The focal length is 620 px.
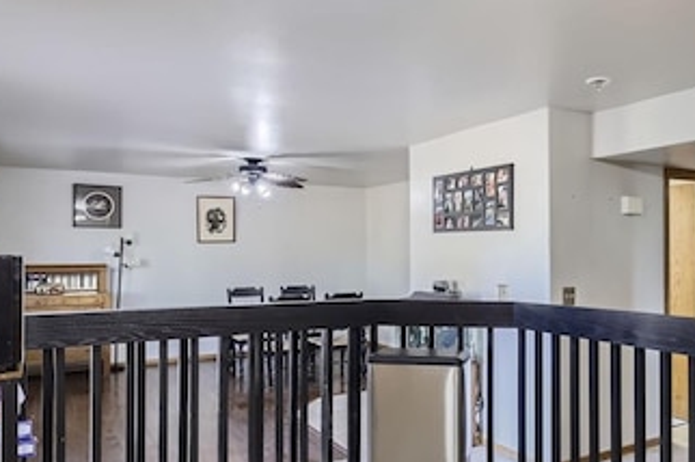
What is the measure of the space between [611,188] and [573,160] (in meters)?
0.46

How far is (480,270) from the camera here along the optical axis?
483 cm

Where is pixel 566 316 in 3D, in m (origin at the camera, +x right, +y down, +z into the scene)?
(1.06, 0.41, 2.85)

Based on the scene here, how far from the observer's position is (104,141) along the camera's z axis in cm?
608

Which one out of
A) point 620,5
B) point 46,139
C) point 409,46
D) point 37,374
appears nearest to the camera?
point 620,5

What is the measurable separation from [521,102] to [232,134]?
2.55 meters

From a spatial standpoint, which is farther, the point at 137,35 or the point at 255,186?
the point at 255,186

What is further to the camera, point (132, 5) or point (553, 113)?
point (553, 113)

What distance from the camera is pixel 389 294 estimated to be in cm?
924

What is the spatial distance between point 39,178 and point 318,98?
5.50 metres

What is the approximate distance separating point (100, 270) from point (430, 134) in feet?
16.8

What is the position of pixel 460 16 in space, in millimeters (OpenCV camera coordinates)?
(498, -915, 2641)

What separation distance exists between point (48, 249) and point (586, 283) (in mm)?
6701

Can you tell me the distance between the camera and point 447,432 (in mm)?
3047

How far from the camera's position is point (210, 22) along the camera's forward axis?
2.89 metres

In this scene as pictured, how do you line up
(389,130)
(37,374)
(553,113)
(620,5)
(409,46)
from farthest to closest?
(37,374) > (389,130) > (553,113) > (409,46) > (620,5)

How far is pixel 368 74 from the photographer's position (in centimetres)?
357

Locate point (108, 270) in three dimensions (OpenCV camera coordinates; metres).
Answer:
(-2.92, 0.52, 8.52)

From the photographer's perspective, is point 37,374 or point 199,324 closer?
point 199,324

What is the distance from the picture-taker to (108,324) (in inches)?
116

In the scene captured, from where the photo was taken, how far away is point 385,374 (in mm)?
3162

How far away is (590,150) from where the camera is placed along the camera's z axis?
430 cm

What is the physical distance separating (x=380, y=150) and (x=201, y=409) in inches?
116
